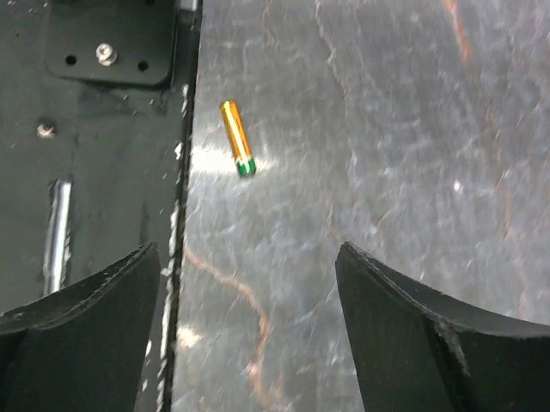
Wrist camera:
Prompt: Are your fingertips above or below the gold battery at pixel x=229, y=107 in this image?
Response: Below

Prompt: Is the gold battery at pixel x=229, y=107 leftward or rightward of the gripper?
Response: Left

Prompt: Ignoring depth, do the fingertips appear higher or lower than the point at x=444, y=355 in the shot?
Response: Higher

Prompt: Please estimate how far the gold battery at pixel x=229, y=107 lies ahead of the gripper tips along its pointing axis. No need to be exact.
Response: 0.10 meters

